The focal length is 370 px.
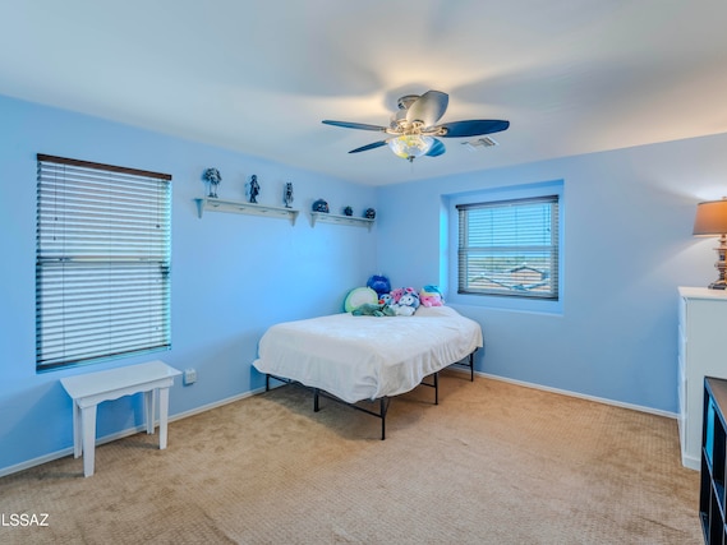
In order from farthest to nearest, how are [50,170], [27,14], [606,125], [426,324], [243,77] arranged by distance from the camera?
[426,324] > [606,125] > [50,170] > [243,77] > [27,14]

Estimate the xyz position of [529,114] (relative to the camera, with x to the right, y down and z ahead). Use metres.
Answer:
(1.14, -1.10, 2.62)

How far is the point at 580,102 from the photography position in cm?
244

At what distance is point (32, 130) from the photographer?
233 cm

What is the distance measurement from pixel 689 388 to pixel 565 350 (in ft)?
4.28

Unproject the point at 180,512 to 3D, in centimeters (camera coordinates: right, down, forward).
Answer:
(-98, 129, 193)

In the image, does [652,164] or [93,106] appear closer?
[93,106]

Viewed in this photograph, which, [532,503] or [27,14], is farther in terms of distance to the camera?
[532,503]

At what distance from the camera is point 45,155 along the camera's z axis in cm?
237

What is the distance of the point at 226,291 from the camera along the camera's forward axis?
3411 millimetres

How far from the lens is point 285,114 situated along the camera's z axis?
256 cm

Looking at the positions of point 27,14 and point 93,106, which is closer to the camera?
point 27,14

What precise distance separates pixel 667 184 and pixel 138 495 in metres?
4.50

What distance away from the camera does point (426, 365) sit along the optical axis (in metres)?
3.06

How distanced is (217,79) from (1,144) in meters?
1.48

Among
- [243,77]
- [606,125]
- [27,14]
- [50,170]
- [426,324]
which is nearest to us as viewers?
[27,14]

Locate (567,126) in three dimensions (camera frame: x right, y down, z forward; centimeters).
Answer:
(154, -110, 288)

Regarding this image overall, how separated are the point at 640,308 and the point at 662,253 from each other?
501 mm

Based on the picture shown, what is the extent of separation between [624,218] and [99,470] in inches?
179

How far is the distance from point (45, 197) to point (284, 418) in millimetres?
2399

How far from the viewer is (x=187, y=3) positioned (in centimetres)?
145

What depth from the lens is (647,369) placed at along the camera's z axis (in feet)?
11.1

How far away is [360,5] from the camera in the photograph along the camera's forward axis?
1478mm
